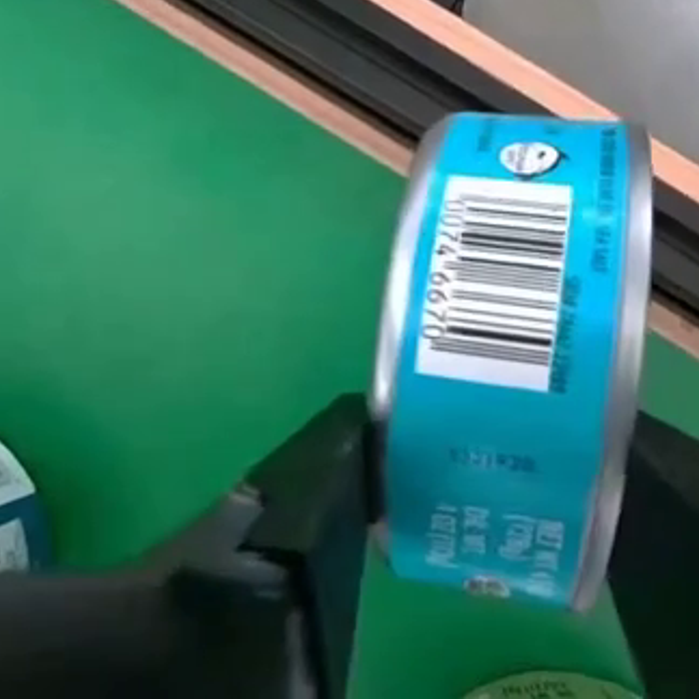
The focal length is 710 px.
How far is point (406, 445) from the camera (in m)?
0.096
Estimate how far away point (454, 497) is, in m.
0.096
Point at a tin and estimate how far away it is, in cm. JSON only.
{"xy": [503, 398], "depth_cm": 9.2}
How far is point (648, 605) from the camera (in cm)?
8.3
